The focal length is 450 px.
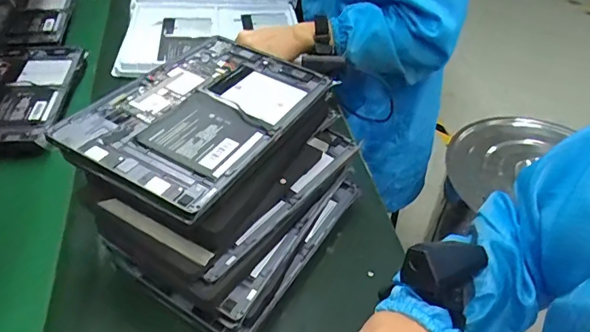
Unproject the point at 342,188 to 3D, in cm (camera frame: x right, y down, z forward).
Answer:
(6.1, 2.9, 57.9)

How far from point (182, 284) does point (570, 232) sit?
316 mm

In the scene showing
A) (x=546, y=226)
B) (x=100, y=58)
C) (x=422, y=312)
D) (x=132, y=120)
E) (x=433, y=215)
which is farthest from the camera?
(x=433, y=215)

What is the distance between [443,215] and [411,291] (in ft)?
3.61

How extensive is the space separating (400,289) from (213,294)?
16.1 cm

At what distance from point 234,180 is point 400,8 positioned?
0.49 m

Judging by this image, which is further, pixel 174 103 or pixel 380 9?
pixel 380 9

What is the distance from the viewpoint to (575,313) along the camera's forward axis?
291 millimetres

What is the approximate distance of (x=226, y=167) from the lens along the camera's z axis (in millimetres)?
400

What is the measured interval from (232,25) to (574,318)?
33.28 inches

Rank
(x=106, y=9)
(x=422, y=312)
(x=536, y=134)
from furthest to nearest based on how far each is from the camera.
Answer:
(x=536, y=134) → (x=106, y=9) → (x=422, y=312)

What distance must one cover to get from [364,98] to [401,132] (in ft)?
0.41

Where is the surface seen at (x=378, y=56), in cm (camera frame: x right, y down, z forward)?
(14.3, -18.8, 77.6)

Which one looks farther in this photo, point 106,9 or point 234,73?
point 106,9

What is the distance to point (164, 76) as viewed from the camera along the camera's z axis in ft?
1.65

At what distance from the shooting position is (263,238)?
0.45 meters

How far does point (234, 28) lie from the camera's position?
962mm

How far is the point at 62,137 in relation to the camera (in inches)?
15.83

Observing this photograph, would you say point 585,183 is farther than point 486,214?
No

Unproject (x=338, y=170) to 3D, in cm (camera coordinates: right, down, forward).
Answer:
(5.2, 0.5, 53.2)

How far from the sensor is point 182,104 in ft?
1.55

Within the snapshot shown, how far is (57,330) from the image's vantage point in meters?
0.44

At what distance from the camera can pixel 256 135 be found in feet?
1.43
